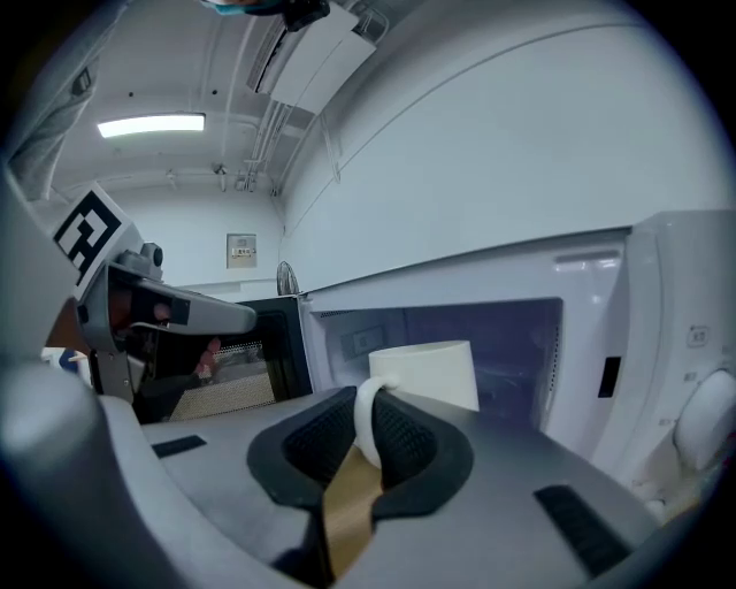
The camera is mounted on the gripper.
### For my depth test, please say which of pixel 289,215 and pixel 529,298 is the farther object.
pixel 289,215

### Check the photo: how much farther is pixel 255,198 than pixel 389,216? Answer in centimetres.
124

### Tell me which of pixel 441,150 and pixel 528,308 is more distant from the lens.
pixel 441,150

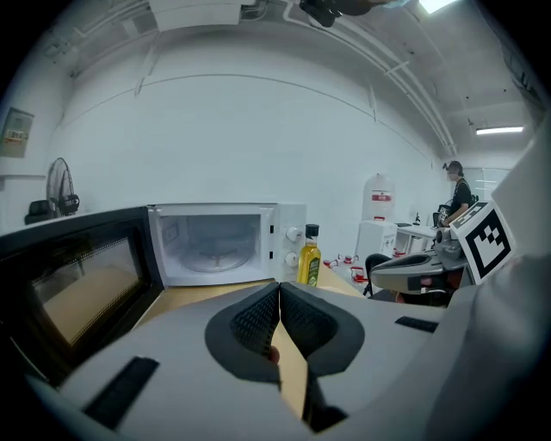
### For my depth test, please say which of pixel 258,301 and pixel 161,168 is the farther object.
pixel 161,168

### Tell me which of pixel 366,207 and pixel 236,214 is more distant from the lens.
pixel 366,207

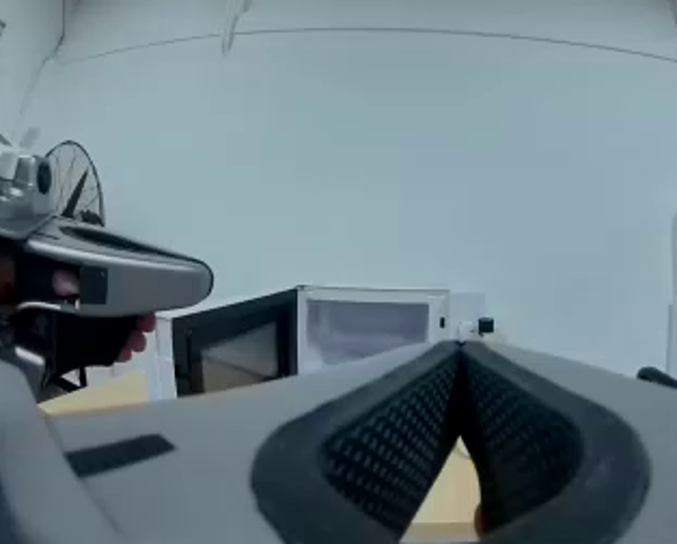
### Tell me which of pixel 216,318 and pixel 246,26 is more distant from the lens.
pixel 246,26

